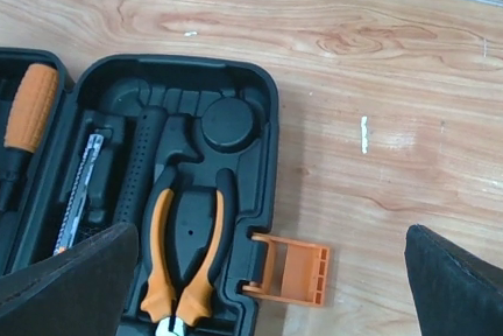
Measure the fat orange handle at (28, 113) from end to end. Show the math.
Physical span ≈ 6.1 cm
Edges: (18, 148), (44, 65)
Span in pixels = √((44 − 18)² + (148 − 65)²) = 87 px
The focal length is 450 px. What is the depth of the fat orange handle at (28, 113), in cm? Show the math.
Distance = focal length × physical span / span in pixels = 450 × 6.1 / 87 = 31.6 cm
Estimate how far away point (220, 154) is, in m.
0.297
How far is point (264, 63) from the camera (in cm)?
32.8
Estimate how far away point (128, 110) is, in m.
0.324
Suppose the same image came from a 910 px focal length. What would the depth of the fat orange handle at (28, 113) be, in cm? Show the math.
Distance = focal length × physical span / span in pixels = 910 × 6.1 / 87 = 63.8 cm
